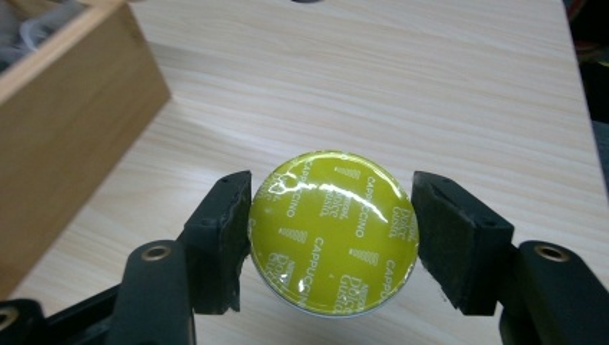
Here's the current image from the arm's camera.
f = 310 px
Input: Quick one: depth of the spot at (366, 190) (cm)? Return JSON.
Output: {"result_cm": 8.7}
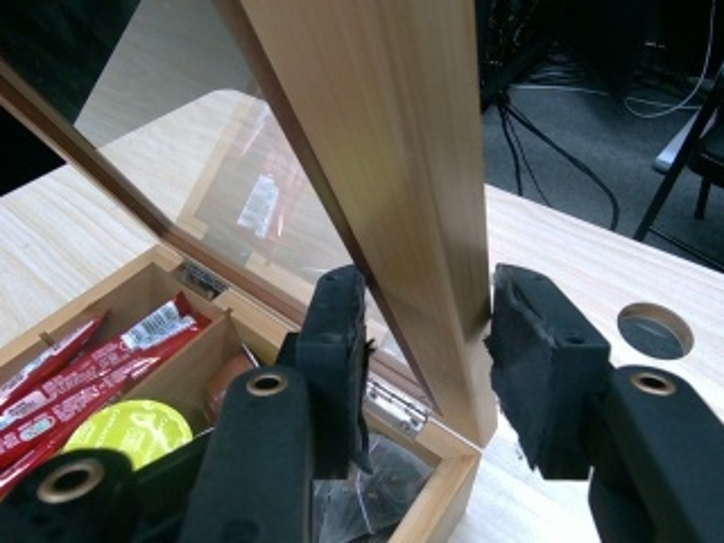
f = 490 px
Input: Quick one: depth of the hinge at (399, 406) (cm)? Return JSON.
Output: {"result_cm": 22.5}
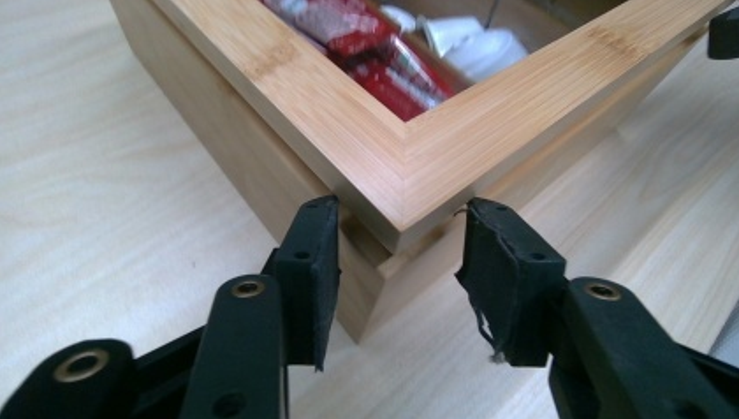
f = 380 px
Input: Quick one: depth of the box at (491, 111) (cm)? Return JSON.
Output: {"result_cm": 10.0}
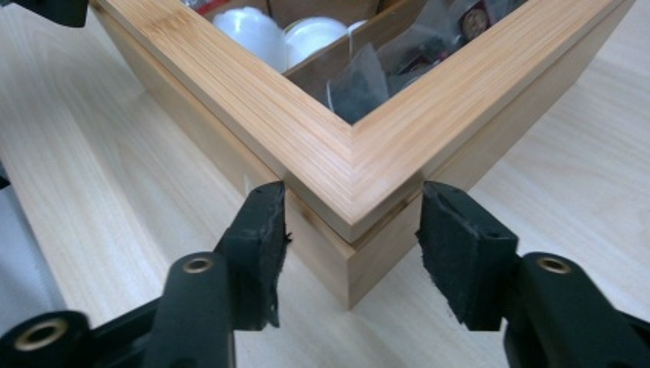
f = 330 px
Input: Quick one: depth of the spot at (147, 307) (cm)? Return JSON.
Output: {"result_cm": 6.5}
